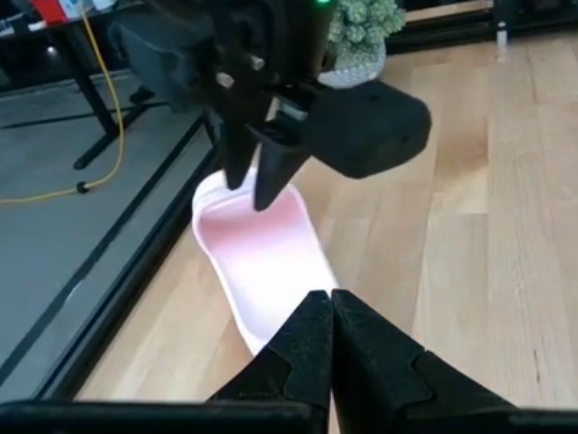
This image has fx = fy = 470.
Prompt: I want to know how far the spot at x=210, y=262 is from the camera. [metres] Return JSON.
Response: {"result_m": 0.431}

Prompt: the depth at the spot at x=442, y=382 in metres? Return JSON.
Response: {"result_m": 0.063}

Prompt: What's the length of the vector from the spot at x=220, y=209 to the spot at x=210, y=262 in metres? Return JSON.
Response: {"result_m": 0.056}

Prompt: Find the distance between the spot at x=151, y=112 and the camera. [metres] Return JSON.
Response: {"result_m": 3.316}

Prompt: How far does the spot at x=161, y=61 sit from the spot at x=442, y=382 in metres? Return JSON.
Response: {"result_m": 0.198}

